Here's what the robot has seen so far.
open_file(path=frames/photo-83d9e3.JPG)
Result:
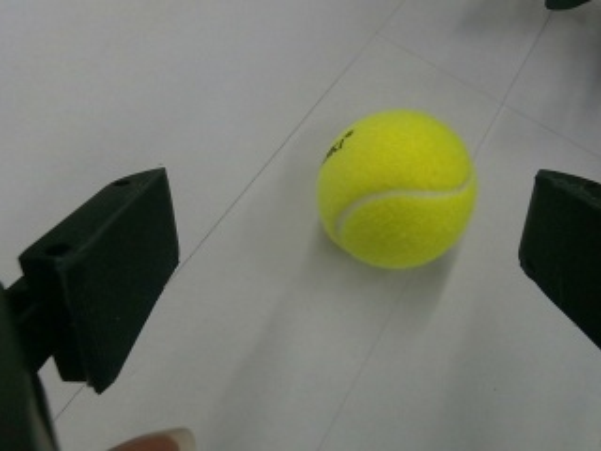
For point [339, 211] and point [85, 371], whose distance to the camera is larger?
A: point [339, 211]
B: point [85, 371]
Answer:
A
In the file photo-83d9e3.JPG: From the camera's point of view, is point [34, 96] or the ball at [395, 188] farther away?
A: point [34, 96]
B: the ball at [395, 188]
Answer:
A
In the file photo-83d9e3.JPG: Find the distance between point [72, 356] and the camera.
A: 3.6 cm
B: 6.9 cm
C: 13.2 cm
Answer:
B
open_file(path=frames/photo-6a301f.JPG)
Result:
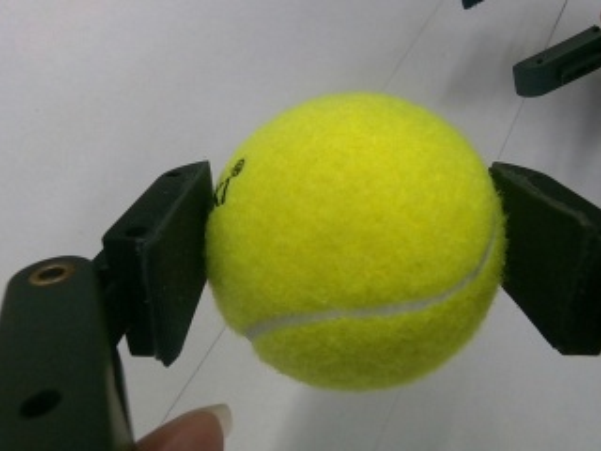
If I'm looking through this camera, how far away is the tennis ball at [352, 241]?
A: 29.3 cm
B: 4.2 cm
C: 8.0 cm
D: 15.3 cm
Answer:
C
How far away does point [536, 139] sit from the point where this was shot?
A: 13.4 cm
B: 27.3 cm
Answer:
B
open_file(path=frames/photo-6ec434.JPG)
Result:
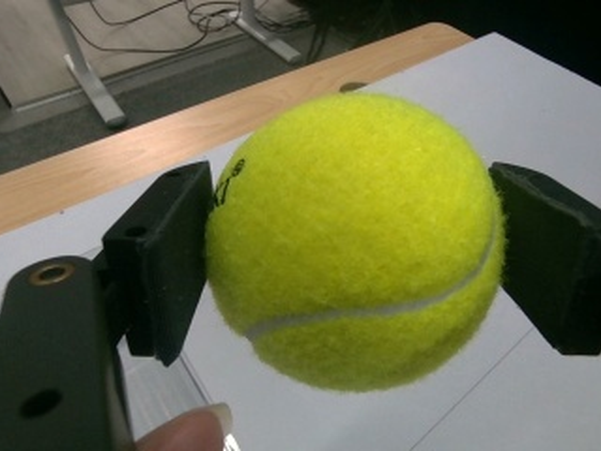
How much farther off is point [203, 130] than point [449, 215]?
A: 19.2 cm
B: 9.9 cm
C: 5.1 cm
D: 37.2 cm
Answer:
D
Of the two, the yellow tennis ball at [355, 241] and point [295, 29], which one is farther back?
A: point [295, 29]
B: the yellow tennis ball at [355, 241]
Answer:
A
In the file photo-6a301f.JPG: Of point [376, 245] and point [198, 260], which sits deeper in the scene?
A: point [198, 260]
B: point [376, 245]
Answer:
A
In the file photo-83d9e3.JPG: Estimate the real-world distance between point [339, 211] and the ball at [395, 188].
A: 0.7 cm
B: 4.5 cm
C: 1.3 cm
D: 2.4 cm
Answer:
D
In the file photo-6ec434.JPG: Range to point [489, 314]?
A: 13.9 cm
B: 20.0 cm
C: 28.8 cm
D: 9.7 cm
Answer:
C
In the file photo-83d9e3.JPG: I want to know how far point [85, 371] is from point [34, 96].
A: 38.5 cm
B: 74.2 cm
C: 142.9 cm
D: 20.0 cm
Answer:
D
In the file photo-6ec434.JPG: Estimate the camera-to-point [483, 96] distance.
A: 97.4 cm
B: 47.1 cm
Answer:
B
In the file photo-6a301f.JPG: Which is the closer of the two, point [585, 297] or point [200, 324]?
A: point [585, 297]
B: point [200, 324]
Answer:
A
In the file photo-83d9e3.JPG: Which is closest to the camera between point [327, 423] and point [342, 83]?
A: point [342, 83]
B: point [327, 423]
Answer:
B
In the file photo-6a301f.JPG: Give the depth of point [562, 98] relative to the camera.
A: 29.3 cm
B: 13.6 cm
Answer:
A
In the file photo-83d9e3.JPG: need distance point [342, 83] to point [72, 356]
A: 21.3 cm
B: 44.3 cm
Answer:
A
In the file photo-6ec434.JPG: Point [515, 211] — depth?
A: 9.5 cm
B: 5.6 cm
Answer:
A
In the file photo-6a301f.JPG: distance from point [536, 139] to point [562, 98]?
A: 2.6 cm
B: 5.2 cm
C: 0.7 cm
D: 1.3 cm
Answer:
B
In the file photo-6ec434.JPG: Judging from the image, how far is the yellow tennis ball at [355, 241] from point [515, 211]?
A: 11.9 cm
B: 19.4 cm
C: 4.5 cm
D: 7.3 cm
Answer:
C
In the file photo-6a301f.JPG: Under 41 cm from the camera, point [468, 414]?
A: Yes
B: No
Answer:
A
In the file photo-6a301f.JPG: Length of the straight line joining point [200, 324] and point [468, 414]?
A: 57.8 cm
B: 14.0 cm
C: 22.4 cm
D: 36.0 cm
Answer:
B
